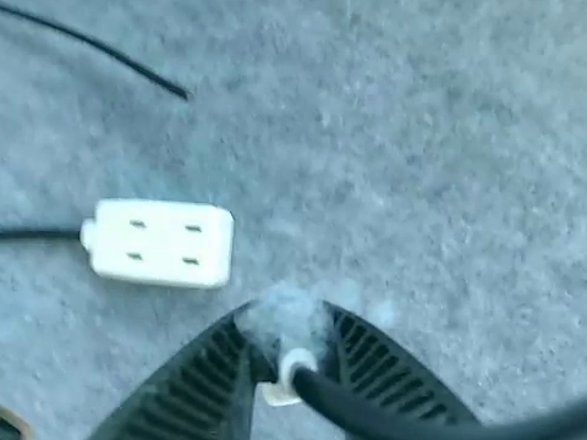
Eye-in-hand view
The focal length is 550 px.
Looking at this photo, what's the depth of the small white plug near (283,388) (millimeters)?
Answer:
Around 115 mm.
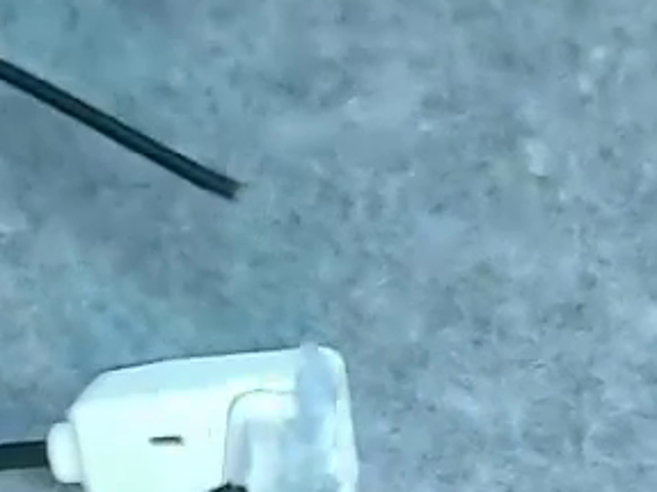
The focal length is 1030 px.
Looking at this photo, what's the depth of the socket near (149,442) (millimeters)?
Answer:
Around 182 mm.
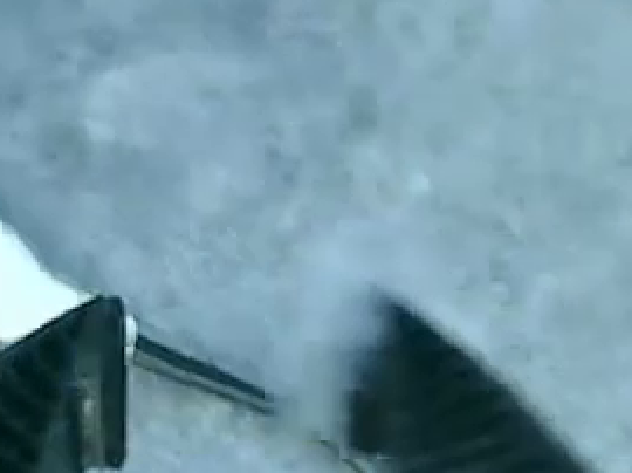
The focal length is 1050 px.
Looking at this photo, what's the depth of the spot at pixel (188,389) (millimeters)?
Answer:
Around 177 mm.
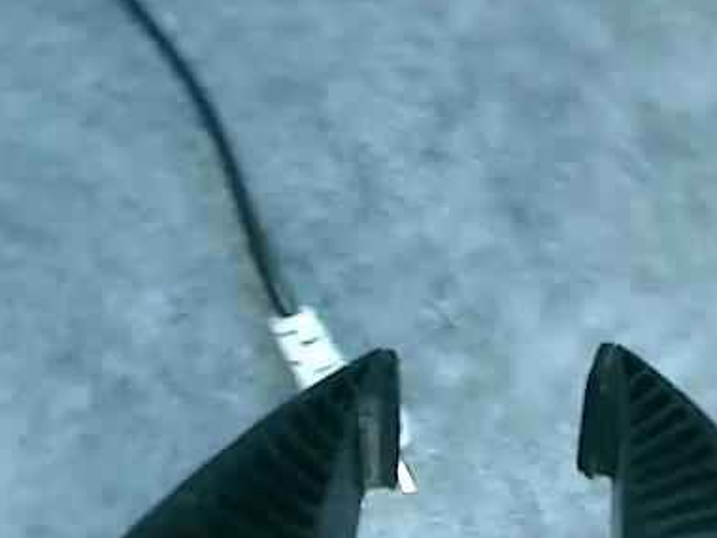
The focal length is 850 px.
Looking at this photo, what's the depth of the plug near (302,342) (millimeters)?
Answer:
Around 192 mm.
